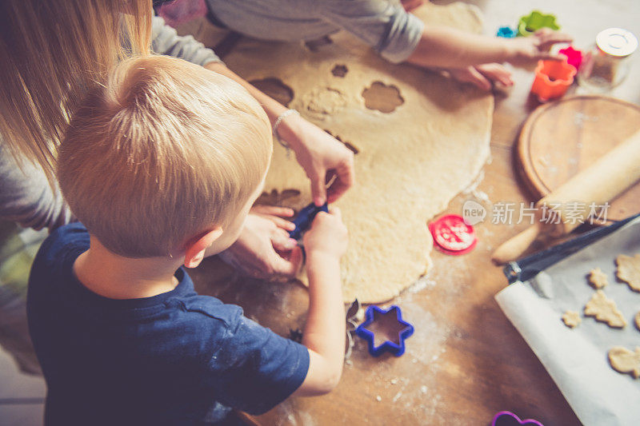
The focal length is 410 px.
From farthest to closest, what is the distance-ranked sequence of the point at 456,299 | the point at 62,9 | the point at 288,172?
the point at 288,172
the point at 456,299
the point at 62,9

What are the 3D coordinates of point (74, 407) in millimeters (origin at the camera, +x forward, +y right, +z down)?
(532, -316, 250)

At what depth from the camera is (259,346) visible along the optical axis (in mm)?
536

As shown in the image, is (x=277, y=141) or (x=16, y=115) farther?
(x=277, y=141)

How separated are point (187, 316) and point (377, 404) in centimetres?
32

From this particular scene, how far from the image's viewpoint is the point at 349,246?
0.79 meters

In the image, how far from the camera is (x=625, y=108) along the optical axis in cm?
93

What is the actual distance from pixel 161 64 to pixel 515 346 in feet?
2.15

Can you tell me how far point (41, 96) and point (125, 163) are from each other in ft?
0.43

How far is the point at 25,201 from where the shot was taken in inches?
26.4

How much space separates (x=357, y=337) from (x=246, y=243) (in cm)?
25

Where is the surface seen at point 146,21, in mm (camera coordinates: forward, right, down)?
(462, -195, -215)

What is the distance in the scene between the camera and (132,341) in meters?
0.49

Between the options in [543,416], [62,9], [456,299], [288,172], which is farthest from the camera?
[288,172]

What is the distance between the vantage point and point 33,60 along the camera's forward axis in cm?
39

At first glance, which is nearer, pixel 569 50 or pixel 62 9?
pixel 62 9

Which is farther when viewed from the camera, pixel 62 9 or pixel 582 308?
pixel 582 308

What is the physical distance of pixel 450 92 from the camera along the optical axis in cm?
100

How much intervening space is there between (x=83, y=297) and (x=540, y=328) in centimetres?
66

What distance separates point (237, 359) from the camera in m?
0.52

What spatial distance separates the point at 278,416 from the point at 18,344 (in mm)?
843

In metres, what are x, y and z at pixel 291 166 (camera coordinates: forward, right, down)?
(0.90, -0.06, -0.10)

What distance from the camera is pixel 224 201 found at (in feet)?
1.43
